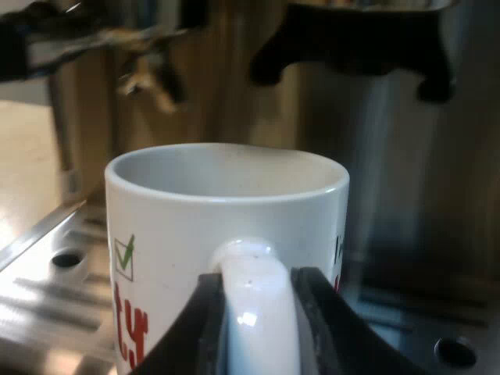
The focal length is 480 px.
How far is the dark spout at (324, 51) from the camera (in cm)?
19.6
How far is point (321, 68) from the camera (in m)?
0.25
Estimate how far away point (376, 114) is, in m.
0.25
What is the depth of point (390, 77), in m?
0.24
